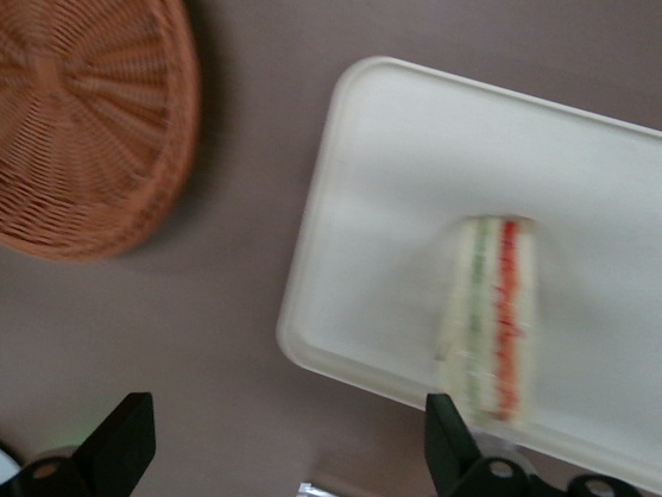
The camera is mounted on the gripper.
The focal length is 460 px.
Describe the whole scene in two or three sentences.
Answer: A white tray with rounded corners lies on a brownish-grey surface, holding what looks like a wrapped sandwich with green and red fillings. A round brown wicker item is at the upper left, and two black gripper fingers show at the bottom edge. Small parts of other objects are just visible along the bottom and in the lower left corner.
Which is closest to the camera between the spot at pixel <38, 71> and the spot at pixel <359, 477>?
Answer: The spot at pixel <38, 71>
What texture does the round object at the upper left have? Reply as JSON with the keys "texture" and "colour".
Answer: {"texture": "woven", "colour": "reddish brown"}
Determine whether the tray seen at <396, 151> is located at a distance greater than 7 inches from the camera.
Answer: Yes
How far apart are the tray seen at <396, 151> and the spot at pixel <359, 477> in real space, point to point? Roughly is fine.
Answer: 13 inches
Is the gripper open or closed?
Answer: The gripper is open, with its two fingers spread apart.
